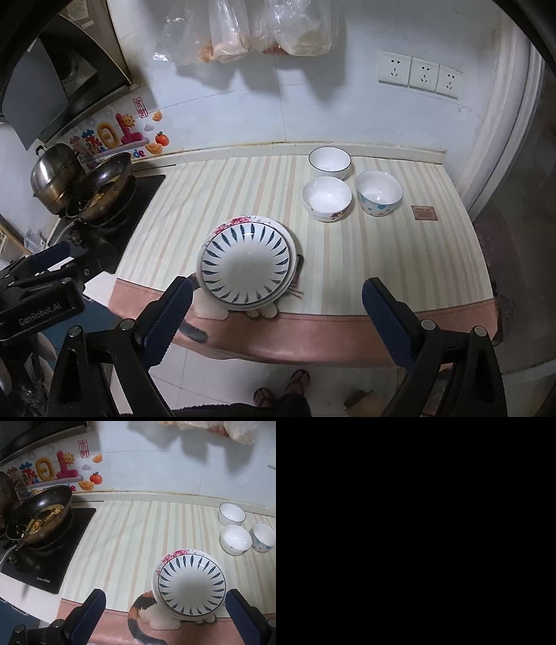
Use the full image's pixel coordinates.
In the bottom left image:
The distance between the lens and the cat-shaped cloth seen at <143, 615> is 36 centimeters.
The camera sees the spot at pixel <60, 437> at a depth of 43 centimeters.
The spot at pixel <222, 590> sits 34 centimeters from the camera.
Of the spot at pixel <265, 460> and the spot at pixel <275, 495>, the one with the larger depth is the spot at pixel <275, 495>.
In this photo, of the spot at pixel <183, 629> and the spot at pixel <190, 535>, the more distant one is the spot at pixel <190, 535>.
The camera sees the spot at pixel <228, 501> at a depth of 59 centimeters.
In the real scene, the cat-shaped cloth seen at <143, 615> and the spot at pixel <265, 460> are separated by 68 centimeters, point to point.
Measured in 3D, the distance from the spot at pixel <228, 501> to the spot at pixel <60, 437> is 71 centimeters.
